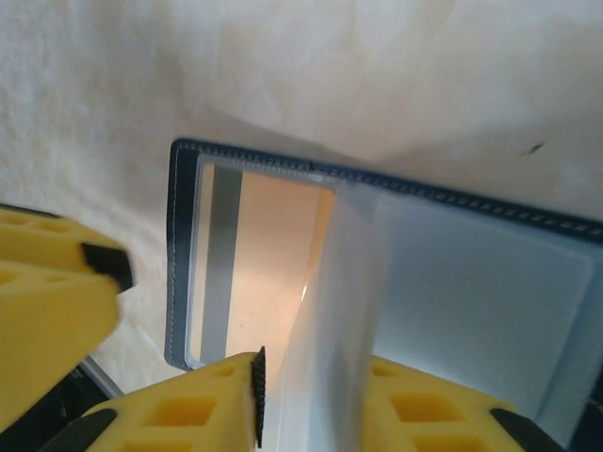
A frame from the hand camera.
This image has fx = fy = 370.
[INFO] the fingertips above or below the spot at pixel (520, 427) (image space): above
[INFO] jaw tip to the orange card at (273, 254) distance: 5 cm
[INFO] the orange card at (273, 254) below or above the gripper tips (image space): above
